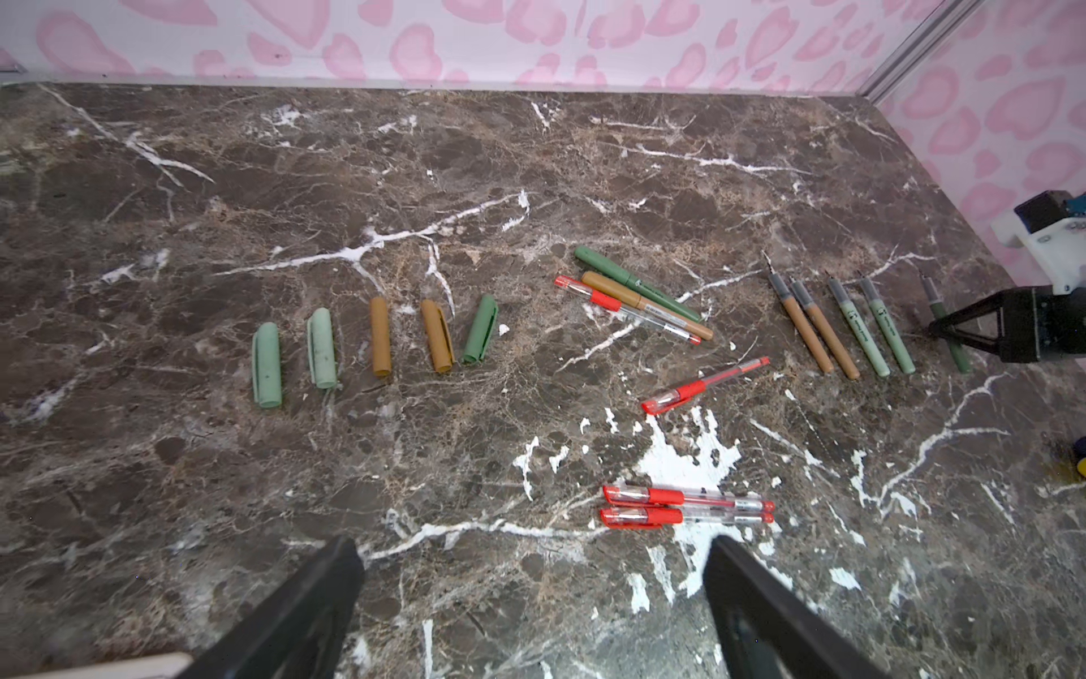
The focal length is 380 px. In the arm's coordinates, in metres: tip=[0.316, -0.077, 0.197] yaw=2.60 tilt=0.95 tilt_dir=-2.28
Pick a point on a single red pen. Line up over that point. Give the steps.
Single red pen: at (697, 387)
Spot straight below the gripper: (469, 544)
Error right in the picture ~ 0.194 m
Error up in the picture ~ 0.116 m
Picture right, in the arm's axes = (cos(yaw), sin(yaw)) = (cos(2.60), sin(2.60)) = (-0.857, 0.516)
Picture up, in the arm's axes = (-sin(yaw), cos(yaw)) = (-0.516, -0.857)
Move = error right * picture right + error up * picture up = 0.194 * (-0.857, 0.516) + 0.116 * (-0.516, -0.857) = (-0.226, 0.001) m
Goal = tip + move = (0.316, -0.077) + (-0.226, 0.001) = (0.090, -0.076) m
Length of the move = sqrt((-0.226)**2 + 0.001**2) = 0.226 m
Lined up before the move (within 0.02 m)? 0.226 >= 0.02, so no
